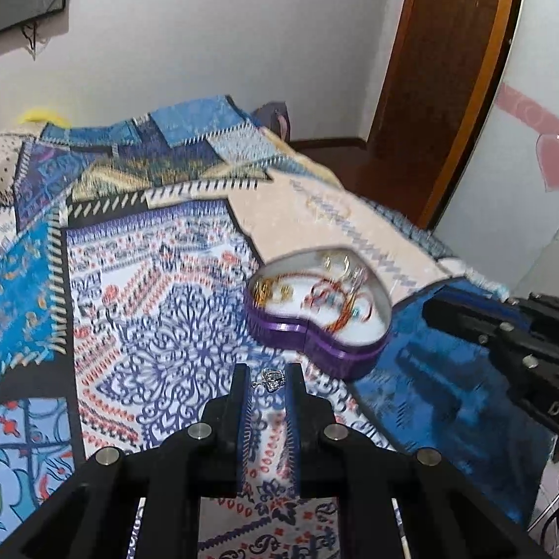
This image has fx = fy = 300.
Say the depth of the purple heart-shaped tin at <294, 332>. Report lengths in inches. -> It's roughly 7.5 in from the lens.
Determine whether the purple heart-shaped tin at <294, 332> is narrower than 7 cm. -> no
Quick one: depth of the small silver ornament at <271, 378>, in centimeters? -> About 19.1 cm from the camera.
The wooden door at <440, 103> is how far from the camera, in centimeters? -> It's roughly 131.1 cm from the lens.
